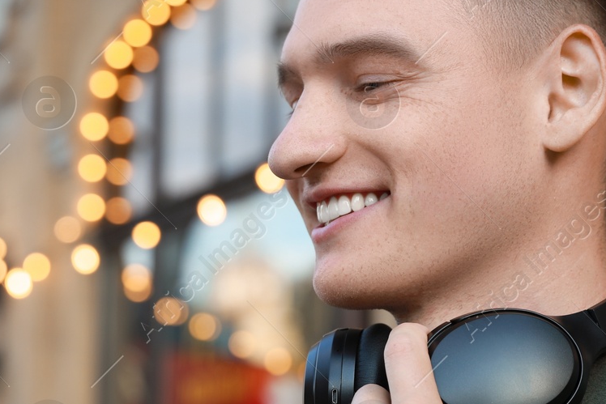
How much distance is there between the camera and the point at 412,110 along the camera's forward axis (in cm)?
146

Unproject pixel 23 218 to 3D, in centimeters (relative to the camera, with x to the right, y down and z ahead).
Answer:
(-178, 10, 719)

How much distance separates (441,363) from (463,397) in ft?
0.15

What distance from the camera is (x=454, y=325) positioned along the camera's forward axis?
129 cm

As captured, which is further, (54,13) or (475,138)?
(54,13)

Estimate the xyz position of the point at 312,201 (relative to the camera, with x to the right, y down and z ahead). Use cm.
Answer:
(1, 0, 156)

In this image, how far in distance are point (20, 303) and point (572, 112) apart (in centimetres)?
599

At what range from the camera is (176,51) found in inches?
270

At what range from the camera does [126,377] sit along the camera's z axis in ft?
22.0

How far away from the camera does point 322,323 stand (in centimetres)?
556

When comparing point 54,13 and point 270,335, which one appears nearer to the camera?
point 270,335

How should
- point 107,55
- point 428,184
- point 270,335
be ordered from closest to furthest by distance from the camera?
point 428,184, point 270,335, point 107,55

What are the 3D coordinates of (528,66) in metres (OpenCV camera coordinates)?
(0.30, -0.18, 1.56)

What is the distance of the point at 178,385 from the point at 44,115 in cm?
198

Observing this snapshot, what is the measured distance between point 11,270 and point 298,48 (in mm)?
5973

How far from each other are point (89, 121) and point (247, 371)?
1968mm

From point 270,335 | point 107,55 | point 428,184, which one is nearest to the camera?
point 428,184

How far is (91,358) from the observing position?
6.82 metres

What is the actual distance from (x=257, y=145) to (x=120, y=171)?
1229 millimetres

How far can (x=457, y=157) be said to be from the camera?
1.45m

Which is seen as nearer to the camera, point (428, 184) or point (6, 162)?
point (428, 184)

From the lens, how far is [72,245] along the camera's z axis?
22.8 feet

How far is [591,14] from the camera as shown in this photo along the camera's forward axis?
67.3 inches
